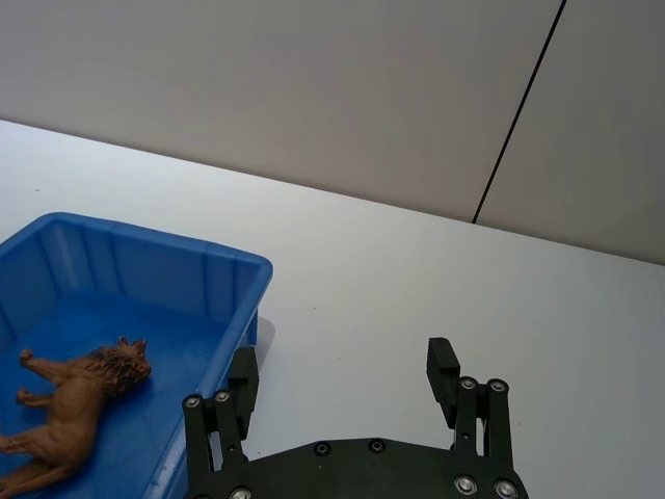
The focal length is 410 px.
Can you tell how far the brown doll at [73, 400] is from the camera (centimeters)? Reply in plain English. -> Measured from the camera, the brown doll at [73, 400] is 24.0cm away.
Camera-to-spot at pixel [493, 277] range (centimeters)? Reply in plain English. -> From the lens, the spot at pixel [493, 277] is about 45.1cm away.
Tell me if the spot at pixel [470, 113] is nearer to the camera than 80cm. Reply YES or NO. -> YES
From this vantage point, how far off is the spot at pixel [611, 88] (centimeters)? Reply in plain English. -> In this image, the depth of the spot at pixel [611, 88] is roughly 43.1cm.
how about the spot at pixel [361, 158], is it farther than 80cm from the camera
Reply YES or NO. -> NO
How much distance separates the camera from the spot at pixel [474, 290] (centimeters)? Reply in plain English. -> In camera coordinates, the spot at pixel [474, 290] has a depth of 42.9cm.
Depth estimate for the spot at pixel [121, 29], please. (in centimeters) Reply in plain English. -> The distance from the camera to the spot at pixel [121, 29] is 47.7cm.
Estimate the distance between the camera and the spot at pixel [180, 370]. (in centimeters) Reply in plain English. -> Looking through the camera, the spot at pixel [180, 370] is about 29.8cm away.
